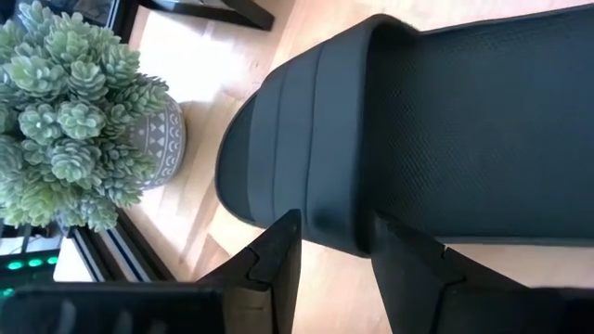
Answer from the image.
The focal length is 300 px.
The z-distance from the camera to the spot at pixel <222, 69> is 252mm.
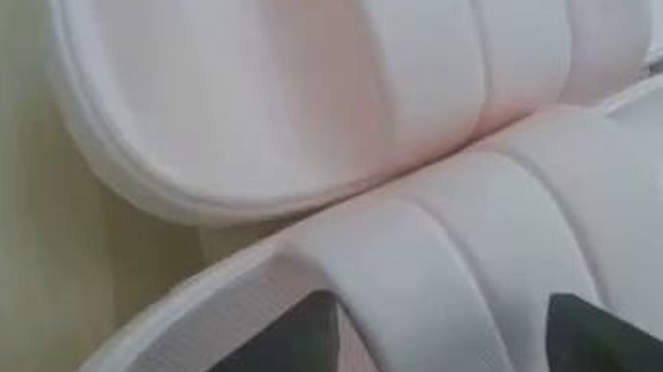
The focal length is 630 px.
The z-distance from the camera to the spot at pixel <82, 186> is 187mm.
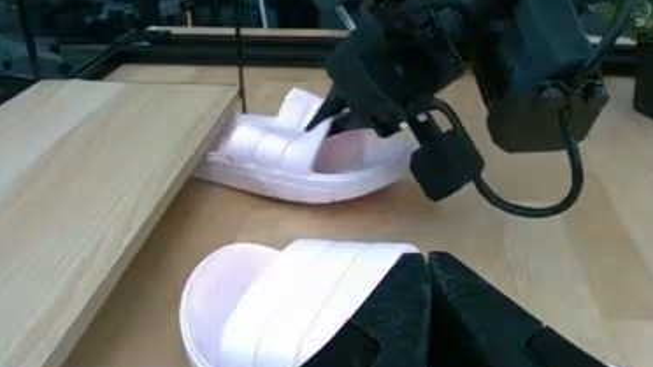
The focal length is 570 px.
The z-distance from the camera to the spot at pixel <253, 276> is 329mm.
